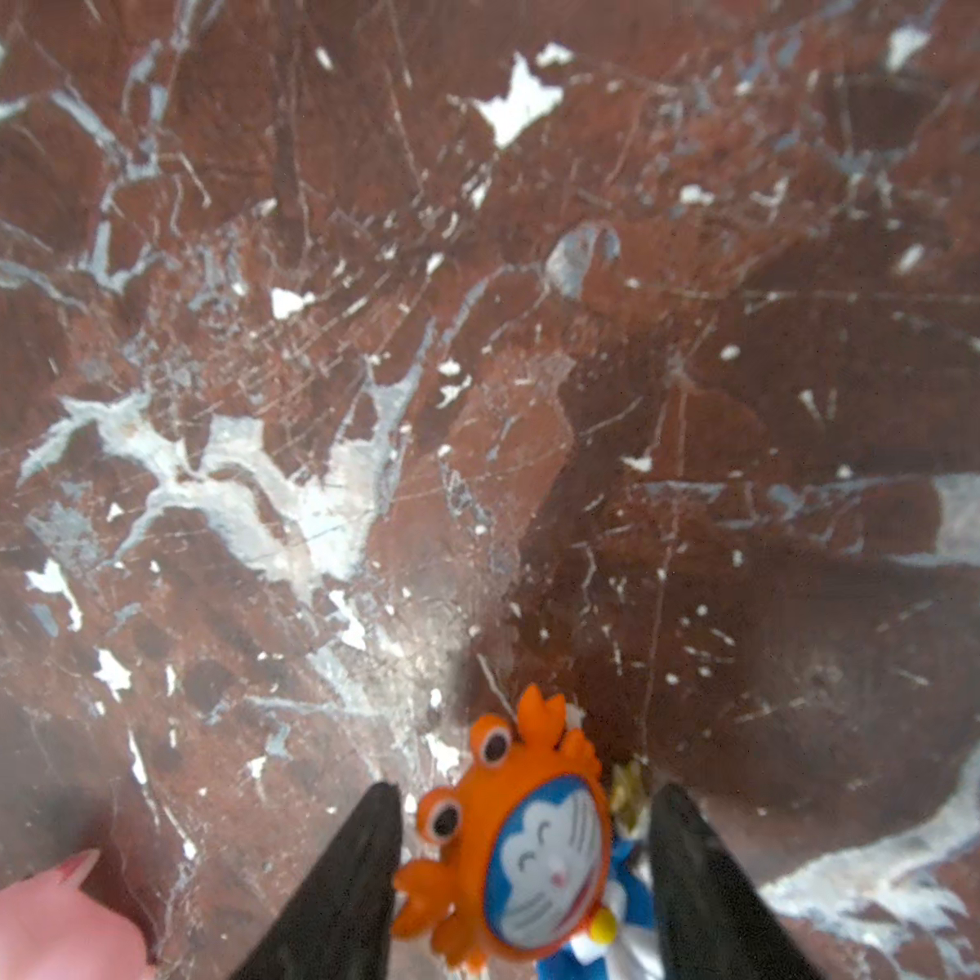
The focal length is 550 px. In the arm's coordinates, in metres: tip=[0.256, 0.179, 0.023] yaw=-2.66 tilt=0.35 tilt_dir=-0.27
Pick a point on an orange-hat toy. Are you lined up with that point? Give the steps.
Orange-hat toy: at (543, 856)
Spot straight below the gripper: (512, 809)
Offset right in the image ≈ 0.008 m
Offset up in the image ≈ 0.002 m
Image right, in the arm's axes = (cos(yaw), sin(yaw)) = (cos(-2.66), sin(-2.66)) = (-0.886, -0.463)
Image up, in the arm's axes = (-sin(yaw), cos(yaw)) = (0.463, -0.886)
Move = offset right · image right + offset up · image up = 0.008 · (-0.886, -0.463) + 0.002 · (0.463, -0.886) = (-0.006, -0.005) m
Goal = tip + move = (0.256, 0.179) + (-0.006, -0.005) = (0.250, 0.174) m
Length of the move = √((-0.006)² + (-0.005)²) = 0.008 m
Lined up (within 0.02 m)? 0.008 < 0.02, so yes
